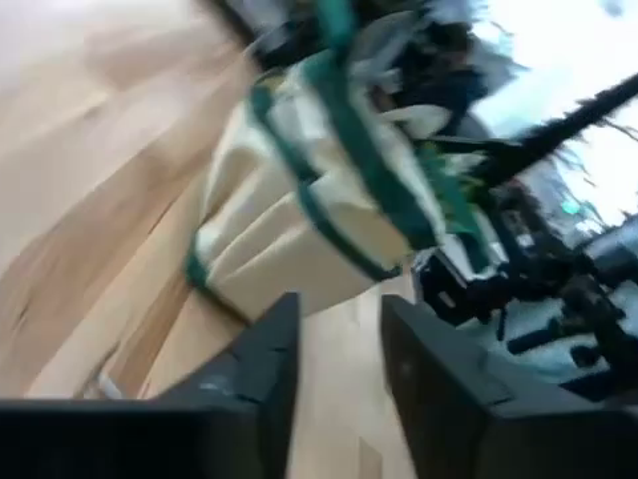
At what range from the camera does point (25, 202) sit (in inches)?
9.69

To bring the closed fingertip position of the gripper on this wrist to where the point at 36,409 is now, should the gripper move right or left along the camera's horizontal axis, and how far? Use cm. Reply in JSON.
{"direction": "left", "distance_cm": 2.9}

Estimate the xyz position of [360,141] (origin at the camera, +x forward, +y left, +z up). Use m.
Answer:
(0.246, -0.023, 0.055)

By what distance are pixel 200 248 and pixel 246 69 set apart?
0.41 m

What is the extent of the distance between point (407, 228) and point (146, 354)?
0.568ft

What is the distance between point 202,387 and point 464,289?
94.0cm

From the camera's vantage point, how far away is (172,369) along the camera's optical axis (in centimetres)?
26.0

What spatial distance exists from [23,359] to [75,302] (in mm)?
41

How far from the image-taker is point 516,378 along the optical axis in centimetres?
6.5

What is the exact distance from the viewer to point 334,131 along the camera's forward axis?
0.25 metres

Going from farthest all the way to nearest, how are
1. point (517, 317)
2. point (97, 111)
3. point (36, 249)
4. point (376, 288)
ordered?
point (517, 317) → point (376, 288) → point (97, 111) → point (36, 249)

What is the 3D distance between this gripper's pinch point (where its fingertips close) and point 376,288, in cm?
47.8

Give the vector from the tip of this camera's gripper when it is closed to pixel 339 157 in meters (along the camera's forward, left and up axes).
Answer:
(0.138, -0.007, 0.067)

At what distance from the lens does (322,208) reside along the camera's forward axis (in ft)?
0.81

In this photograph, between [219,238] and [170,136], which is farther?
[170,136]

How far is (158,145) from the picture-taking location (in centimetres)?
36.4

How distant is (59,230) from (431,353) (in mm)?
253

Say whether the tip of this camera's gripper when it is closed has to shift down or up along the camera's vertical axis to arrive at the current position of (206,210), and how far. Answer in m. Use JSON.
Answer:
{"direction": "up", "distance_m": 0.040}

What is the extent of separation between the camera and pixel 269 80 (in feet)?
0.99

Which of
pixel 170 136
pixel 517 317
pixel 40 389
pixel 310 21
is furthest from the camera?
pixel 517 317

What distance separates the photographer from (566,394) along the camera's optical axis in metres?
0.06

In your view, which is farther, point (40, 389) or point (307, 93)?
point (307, 93)

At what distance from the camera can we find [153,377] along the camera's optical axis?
0.814ft

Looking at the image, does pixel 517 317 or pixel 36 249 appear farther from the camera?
pixel 517 317

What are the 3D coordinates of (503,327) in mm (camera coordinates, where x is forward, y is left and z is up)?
(950, -399, -192)

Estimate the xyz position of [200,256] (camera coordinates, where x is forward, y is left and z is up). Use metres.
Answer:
(0.294, 0.082, -0.011)

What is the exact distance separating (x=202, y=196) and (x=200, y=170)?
0.100 feet
